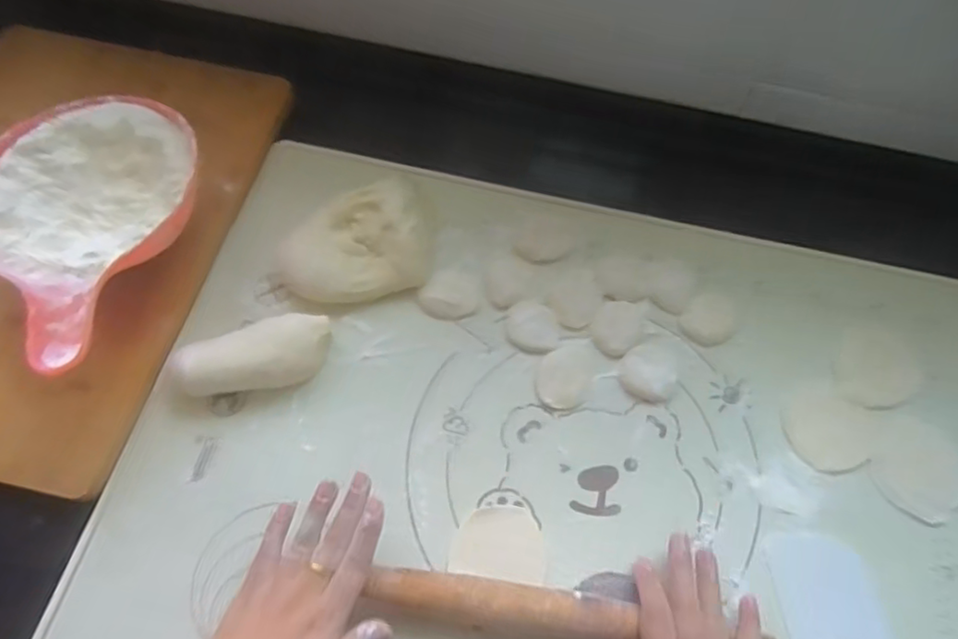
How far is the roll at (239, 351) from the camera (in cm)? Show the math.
Edges: (169, 373), (331, 338)
Physical size ≈ 12.4 cm
Size in the image = √((331 − 169)² + (373 − 338)²) = 166 px
Focal length ≈ 630 px
Depth = focal length × physical size ÷ size in the image = 630 × 12.4 ÷ 166 = 47.1 cm
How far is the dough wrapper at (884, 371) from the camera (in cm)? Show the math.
Edges: (833, 368), (922, 368)
Physical size ≈ 7.2 cm
Size in the image = 922 − 833 = 89 px
Depth = focal length × physical size ÷ size in the image = 630 × 7.2 ÷ 89 = 51.0 cm
